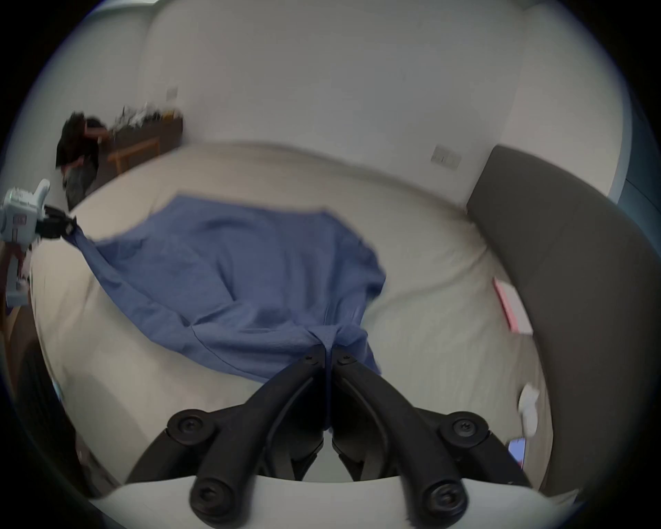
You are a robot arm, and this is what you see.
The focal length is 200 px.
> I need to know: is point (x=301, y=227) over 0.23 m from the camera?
Yes.
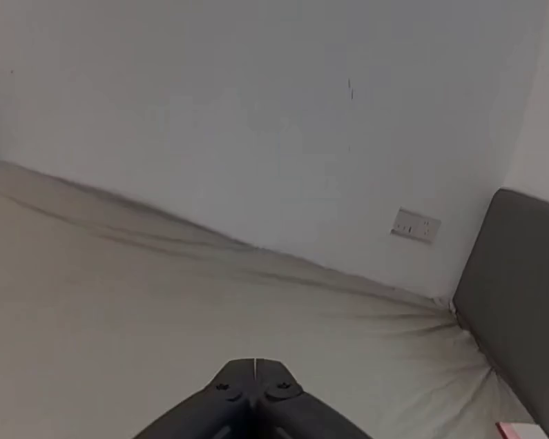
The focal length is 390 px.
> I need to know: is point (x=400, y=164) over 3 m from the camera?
No.
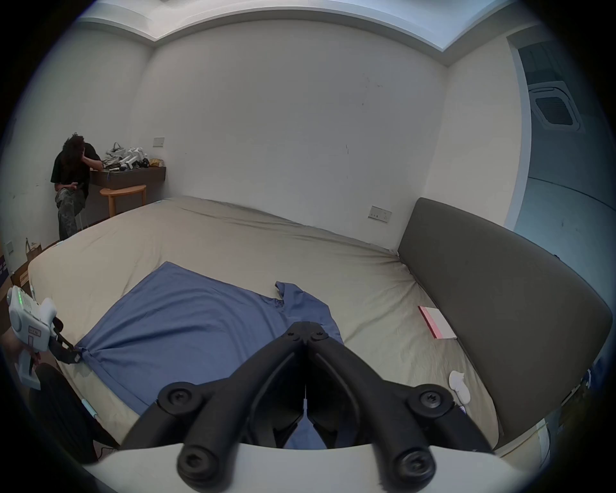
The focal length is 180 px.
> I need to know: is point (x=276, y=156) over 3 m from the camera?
No.
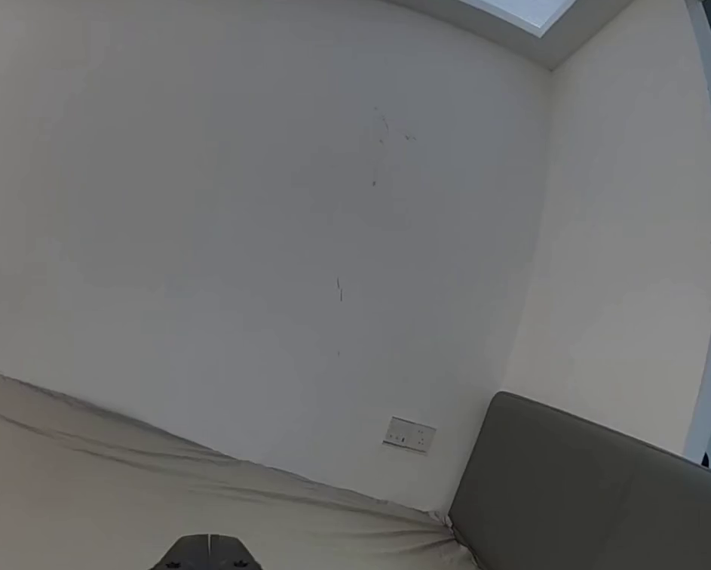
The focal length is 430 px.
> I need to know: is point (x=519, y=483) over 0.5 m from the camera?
Yes.
